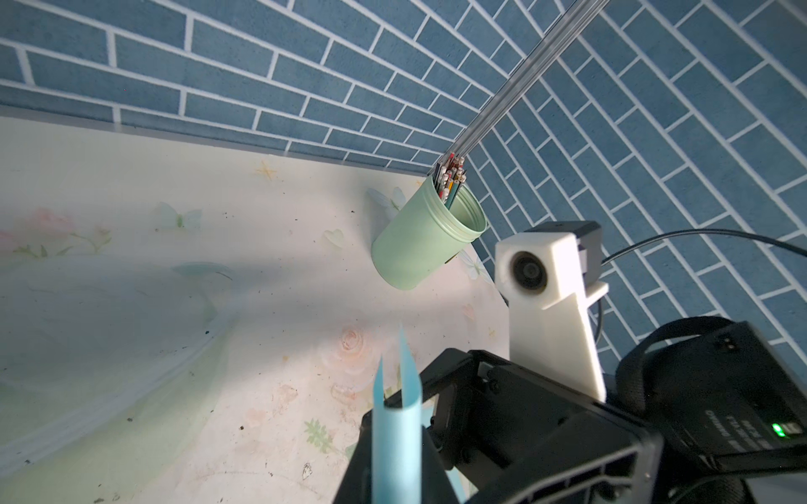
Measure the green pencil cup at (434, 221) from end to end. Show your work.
True size ≈ 18.2 cm
Endpoints: (376, 268), (471, 193)
Size in pixels = sqrt((471 - 376)^2 + (268 - 193)^2) = 121 px
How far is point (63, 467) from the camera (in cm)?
19.1
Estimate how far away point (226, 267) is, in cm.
31.9
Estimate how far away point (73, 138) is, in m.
0.288
